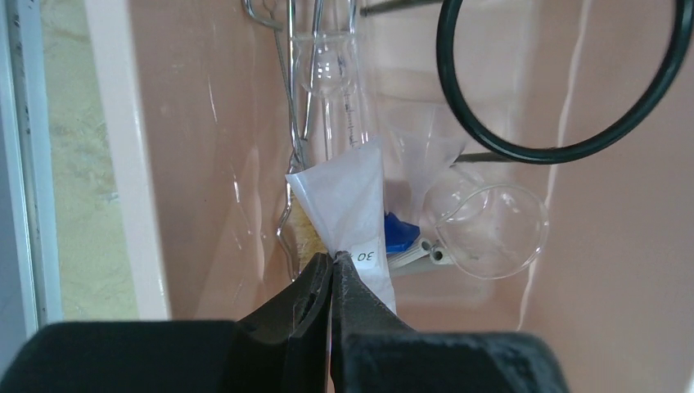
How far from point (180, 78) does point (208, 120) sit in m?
0.03

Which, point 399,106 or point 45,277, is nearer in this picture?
point 399,106

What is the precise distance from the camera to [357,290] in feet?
0.32

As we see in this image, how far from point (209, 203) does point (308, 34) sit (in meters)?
0.12

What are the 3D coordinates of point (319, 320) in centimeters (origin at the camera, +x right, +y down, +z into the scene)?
(-0.8, 2.8, 8.3)

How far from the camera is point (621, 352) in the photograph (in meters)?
0.16

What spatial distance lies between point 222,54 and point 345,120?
9.5 centimetres

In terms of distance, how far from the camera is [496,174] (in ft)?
0.81

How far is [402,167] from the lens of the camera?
0.25m

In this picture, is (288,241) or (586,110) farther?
(288,241)

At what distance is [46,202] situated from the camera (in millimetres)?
264

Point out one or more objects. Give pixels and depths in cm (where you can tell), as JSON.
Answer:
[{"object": "pink plastic bin", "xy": [196, 123], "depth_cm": 13.1}, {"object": "white paper triangle", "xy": [344, 193], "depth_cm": 15.1}, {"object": "black wire ring", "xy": [564, 152]}]

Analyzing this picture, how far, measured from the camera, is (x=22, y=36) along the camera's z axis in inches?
9.16

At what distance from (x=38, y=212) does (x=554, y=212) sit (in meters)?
0.37

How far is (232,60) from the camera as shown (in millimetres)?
161

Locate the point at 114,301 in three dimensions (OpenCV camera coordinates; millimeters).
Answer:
(-190, 81, 279)

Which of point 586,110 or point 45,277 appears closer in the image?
point 586,110

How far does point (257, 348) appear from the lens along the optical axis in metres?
0.04
